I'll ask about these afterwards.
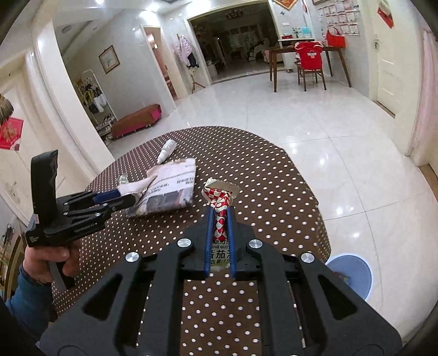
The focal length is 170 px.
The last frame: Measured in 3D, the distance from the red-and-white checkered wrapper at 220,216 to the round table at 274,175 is 136 mm.
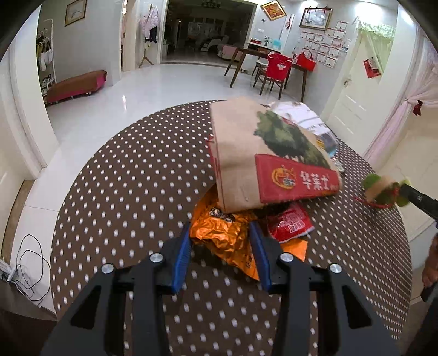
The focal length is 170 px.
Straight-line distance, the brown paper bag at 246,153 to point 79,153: 1582 mm.
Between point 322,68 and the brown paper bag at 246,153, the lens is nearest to the brown paper bag at 246,153.
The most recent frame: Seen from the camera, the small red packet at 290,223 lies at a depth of 144 mm.
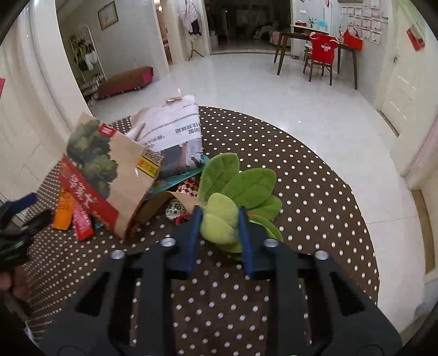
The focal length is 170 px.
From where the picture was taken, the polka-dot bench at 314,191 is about 145 mm away.
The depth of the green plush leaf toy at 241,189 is 133 mm.
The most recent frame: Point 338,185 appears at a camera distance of 143 mm.
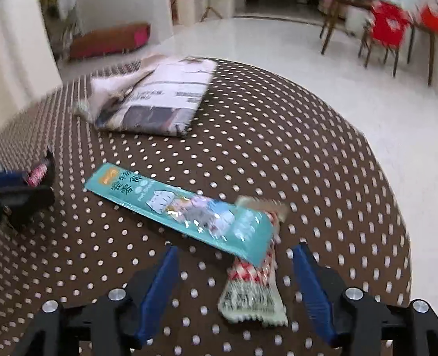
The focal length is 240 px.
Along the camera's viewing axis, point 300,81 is 1798 mm out.
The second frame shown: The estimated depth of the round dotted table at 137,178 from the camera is 160 mm.
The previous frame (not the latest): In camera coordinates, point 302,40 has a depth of 2594 mm.
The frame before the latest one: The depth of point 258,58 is 3036 mm.
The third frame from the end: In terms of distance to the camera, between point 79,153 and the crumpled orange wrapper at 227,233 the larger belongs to point 79,153.
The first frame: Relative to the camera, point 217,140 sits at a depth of 344 mm.
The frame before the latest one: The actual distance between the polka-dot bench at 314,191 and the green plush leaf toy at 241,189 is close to 76 mm.
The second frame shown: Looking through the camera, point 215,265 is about 121 mm away.
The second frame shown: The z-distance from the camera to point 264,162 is 116 mm.
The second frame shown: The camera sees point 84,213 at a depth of 121 mm.
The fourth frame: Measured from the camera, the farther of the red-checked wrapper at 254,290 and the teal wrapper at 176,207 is the teal wrapper.
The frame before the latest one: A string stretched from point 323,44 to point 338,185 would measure 2598 mm.
